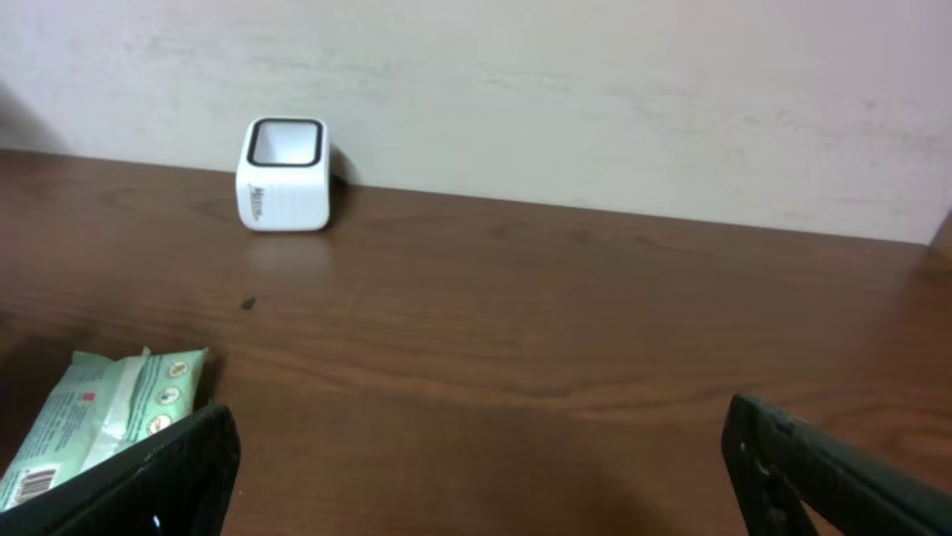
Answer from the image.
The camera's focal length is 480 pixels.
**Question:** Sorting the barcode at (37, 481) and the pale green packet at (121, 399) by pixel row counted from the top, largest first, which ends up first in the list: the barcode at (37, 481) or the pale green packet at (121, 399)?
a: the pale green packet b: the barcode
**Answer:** b

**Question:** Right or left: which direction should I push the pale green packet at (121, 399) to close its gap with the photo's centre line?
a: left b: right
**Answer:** b

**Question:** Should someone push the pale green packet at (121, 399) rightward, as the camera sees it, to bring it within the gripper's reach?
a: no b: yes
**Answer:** b

